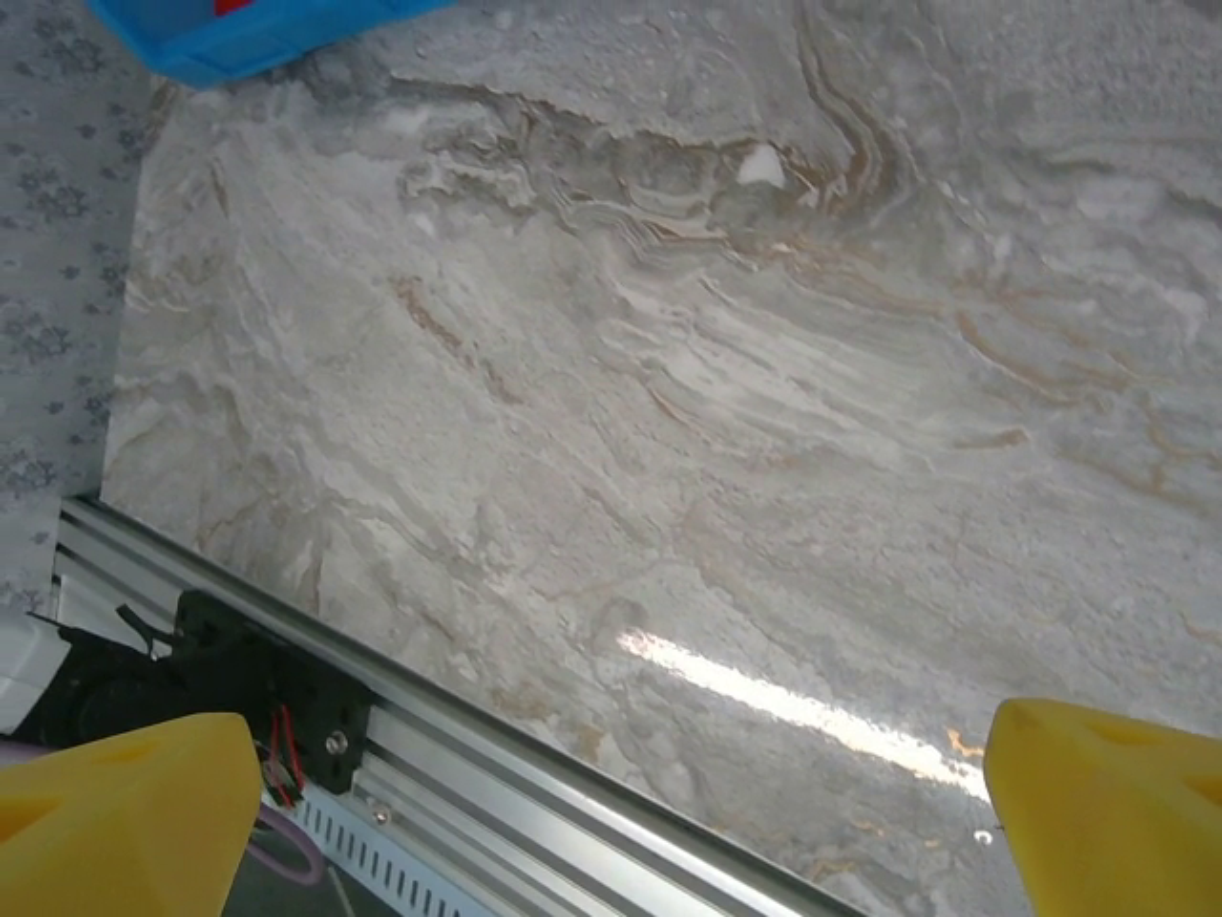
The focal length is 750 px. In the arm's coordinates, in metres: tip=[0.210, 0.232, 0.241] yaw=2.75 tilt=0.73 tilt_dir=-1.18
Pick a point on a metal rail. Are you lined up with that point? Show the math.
Metal rail: at (520, 826)
Spot straight below the gripper: (934, 572)
Error right in the picture: about -0.209 m
Error up in the picture: about -0.141 m
Picture right, in the arm's axes = (cos(yaw), sin(yaw)) = (cos(2.75), sin(2.75)) = (-0.924, 0.382)
Picture up, in the arm's axes = (-sin(yaw), cos(yaw)) = (-0.382, -0.924)
Move = error right * picture right + error up * picture up = -0.209 * (-0.924, 0.382) + (-0.141) * (-0.382, -0.924) = (0.247, 0.050) m
New position = tip + move = (0.210, 0.232) + (0.247, 0.050) = (0.457, 0.282) m
Distance to move = sqrt(0.247^2 + 0.050^2) = 0.252 m
Lined up (within 0.02 m)? 0.252 >= 0.02, so no
